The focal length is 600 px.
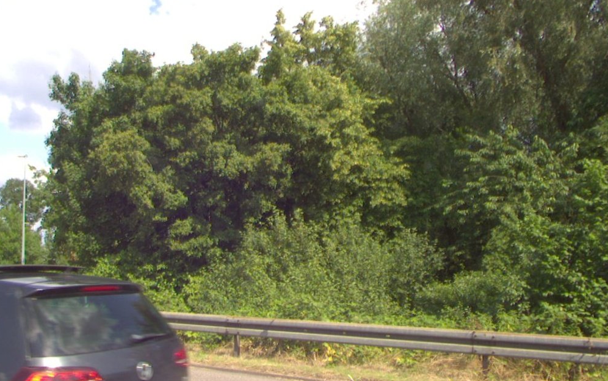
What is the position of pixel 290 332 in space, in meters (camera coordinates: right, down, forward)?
(-0.21, 2.20, 9.61)

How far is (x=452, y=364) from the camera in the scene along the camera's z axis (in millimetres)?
9457

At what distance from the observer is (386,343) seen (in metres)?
8.89

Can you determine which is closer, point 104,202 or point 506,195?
point 506,195

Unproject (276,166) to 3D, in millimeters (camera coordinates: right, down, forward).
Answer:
(-990, -794, 20600)

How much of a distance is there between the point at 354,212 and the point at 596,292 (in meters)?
13.8

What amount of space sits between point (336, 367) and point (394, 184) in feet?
51.6

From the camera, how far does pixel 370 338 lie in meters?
9.06

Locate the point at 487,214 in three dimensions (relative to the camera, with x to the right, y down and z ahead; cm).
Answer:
(615, 85, 2189)

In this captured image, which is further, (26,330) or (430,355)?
(430,355)

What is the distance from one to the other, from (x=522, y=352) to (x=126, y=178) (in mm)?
20134

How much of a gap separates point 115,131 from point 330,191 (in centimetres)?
939

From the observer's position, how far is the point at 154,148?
874 inches

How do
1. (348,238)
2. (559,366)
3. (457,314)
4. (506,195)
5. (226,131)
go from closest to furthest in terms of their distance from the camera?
1. (559,366)
2. (457,314)
3. (348,238)
4. (506,195)
5. (226,131)

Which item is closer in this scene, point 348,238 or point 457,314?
point 457,314

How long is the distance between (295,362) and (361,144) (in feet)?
51.9

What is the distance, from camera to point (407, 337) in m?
8.85

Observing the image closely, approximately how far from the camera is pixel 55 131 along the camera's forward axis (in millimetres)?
30227

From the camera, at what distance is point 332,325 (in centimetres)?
928

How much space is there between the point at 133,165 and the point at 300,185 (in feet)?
22.5

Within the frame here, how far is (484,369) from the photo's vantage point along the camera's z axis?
838 cm

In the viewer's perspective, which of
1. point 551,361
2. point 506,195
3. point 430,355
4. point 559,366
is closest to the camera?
point 551,361

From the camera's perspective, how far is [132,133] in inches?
800
